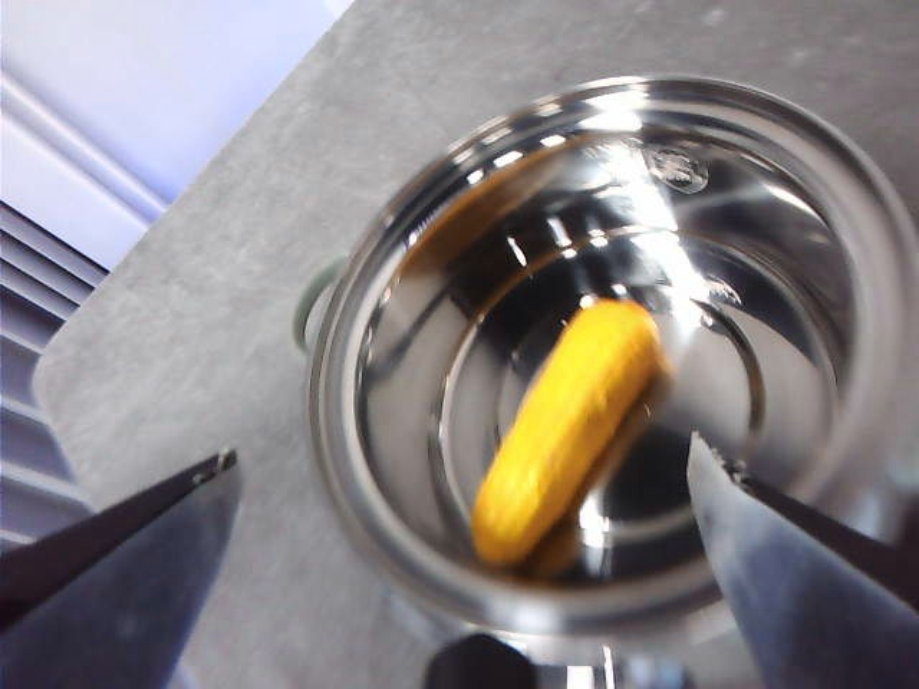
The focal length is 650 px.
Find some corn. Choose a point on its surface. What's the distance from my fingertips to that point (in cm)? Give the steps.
Where the fingertips would meet: at (470, 467), depth ~ 13.4 cm
Corn: at (567, 428), depth ~ 27.8 cm
Ahead = object depth - fingertip depth = 27.8 - 13.4 = 14.4 cm
Right of the fingertips ~ 4.2 cm
Down from the fingertips ~ 1.1 cm
Straight-line distance = sqrt(ahead**2 + right**2 + down**2) = sqrt(14.4**2 + 4.2**2 + 1.1**2) = 15.0 cm
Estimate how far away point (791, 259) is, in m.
0.26
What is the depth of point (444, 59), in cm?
61.0
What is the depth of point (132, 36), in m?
1.08
